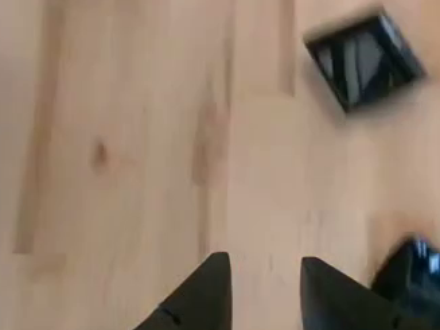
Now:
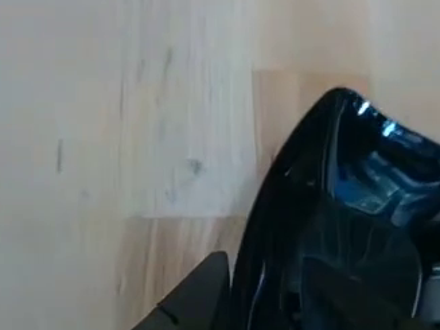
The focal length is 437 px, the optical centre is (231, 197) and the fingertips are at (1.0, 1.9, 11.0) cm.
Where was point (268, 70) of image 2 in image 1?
[376, 217]
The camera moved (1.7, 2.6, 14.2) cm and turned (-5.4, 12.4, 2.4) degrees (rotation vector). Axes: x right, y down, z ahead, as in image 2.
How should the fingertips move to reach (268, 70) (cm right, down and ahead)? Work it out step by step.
In image 1: (376, 217)
Lens distortion: small
Corrected for the turn = (376, 217) rotated by (5.4, -12.4, -2.4) degrees = (276, 172)
Disparity in y = 172 - 70 = 102 px
Pixels from centre = 172 - 197 = -25 px
Depth = (focal length * move down - pixels from centre * move ahead) / disparity = (437 * 2.6 - (-25) * 14.2) / 102 = (1136.2 - (-355)) / 102 = 1491.2 / 102 = 14.6 cm
Right of the camera = (x - centre x) * depth / focal length = (268 - 231) * 14.6 / 437 = 1.2 cm
Down from the camera = (y - centre y) * depth / focal length = (70 - 197) * 14.6 / 437 = -4.2 cm
From the fingertips = (right, down, depth) - fingertips = (1.2, -4.2, 14.6) - (1.0, 1.9, 11.0) = (0.2, -6.1, 3.6) cm
Between the fingers? no
